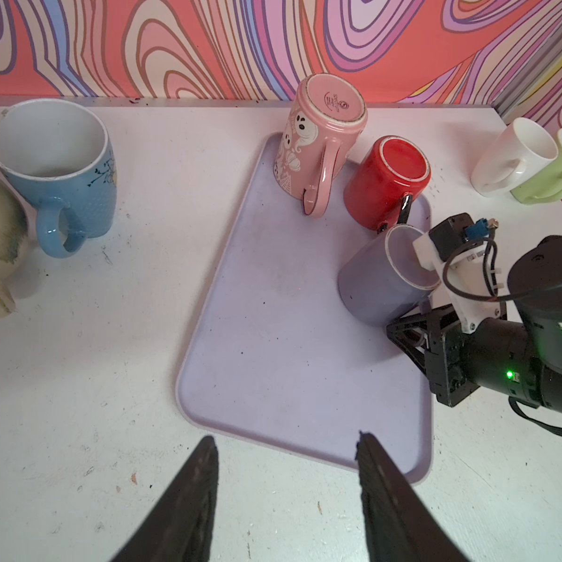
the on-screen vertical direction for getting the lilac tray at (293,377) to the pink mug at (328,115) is up
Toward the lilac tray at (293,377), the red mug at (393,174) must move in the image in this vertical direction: down.
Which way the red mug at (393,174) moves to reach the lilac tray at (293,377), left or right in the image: left.
